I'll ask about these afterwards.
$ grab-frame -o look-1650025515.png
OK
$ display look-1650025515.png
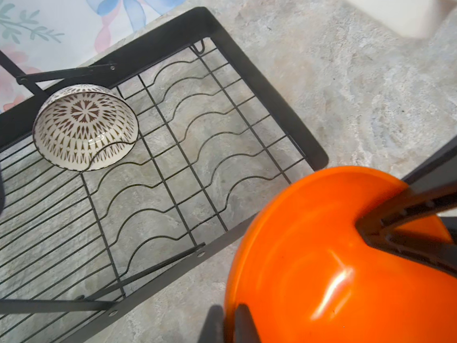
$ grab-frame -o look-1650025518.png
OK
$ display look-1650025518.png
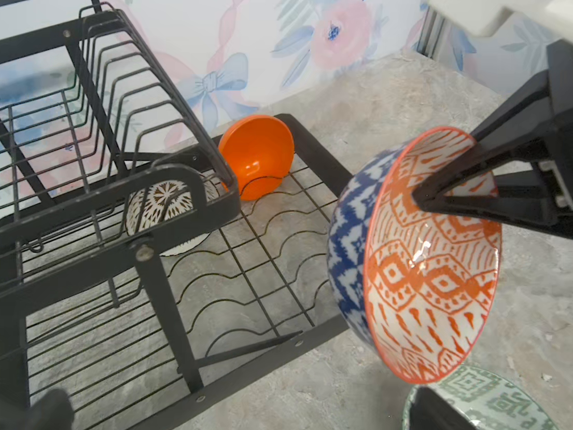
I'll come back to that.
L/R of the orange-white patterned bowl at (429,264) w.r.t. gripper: right
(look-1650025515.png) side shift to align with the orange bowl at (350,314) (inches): 2.4 right
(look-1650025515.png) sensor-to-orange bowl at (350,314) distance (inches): 5.3
